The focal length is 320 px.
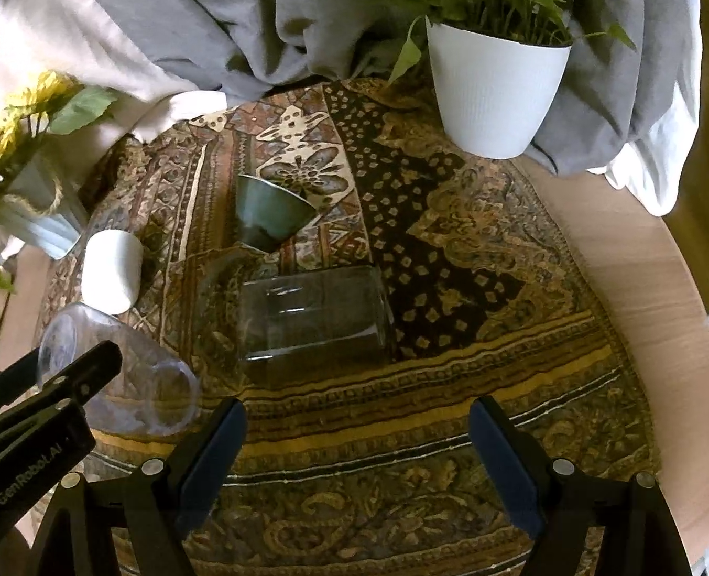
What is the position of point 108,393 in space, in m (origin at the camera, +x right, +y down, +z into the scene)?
(-0.136, 0.055, 0.132)

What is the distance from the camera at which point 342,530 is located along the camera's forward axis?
168 mm

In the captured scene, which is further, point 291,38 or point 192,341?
point 291,38

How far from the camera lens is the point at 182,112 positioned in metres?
0.390

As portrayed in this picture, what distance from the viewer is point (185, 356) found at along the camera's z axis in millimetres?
244

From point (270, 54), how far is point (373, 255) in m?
0.306

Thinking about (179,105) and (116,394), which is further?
(179,105)

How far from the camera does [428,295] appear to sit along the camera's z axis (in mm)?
245

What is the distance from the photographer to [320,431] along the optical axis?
0.669 ft

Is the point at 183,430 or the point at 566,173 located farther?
the point at 566,173

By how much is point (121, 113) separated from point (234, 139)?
0.195m

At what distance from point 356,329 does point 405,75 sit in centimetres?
35.8

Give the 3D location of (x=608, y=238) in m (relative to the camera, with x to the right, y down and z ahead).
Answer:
(0.261, -0.057, 0.254)

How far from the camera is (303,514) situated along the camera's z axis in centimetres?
17.6

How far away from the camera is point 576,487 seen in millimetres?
55

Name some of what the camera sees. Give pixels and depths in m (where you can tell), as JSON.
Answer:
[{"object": "clear glass", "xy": [311, 319]}, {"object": "round table", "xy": [667, 319]}, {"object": "cloth", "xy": [379, 477], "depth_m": 0.185}]

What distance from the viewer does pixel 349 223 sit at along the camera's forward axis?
29.0cm

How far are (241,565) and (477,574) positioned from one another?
0.166 metres
